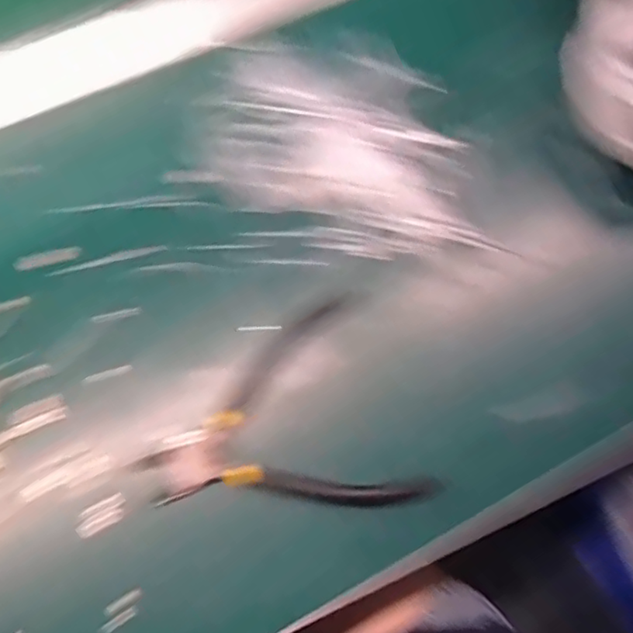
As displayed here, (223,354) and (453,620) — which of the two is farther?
(453,620)

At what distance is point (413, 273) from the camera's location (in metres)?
0.365

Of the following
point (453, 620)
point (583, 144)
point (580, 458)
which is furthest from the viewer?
point (453, 620)

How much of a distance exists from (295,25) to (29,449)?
0.307 meters

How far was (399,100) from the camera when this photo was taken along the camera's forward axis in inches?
15.57

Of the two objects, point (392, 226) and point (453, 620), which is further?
point (453, 620)

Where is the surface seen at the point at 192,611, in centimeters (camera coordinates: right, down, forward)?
(-8.2, 19.6, 41.0)

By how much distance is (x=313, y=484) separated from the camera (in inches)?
12.97

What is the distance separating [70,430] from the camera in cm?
34.1

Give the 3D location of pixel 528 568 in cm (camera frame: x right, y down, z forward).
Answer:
(30.1, 35.7, 87.8)

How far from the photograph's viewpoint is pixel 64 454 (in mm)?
337

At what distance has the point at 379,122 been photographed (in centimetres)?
39.1

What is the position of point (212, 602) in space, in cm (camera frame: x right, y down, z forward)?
(-6.9, 19.1, 41.3)

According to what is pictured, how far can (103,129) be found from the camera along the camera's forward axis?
401mm

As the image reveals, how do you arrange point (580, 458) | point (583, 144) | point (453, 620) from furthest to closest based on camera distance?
point (453, 620), point (583, 144), point (580, 458)

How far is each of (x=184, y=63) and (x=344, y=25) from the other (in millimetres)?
107

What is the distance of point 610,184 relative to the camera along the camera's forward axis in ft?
1.288

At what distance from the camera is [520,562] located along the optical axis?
880mm

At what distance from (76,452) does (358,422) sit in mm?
157

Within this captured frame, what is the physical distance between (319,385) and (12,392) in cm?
17.2

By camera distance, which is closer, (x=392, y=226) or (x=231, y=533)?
(x=392, y=226)

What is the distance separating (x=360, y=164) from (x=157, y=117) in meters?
0.133

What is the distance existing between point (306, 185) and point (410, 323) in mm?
106
